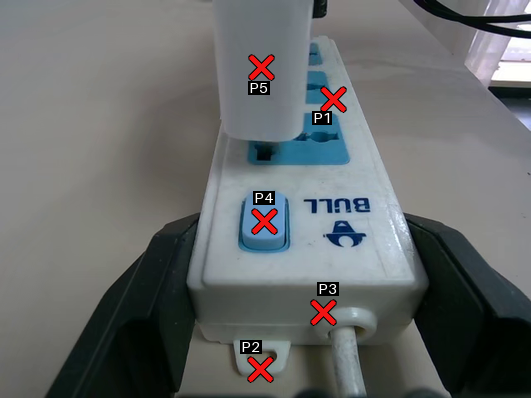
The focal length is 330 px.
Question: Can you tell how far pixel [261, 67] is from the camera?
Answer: about 6.7 centimeters

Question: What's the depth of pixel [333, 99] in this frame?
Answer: about 13.5 centimeters

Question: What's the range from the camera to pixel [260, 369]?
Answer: about 9.1 centimeters

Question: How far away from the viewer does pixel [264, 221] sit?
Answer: about 8.2 centimeters

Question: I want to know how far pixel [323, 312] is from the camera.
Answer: about 8.0 centimeters

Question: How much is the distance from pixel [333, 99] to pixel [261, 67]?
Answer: about 7.5 centimeters

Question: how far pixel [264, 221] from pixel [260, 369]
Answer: about 4.3 centimeters

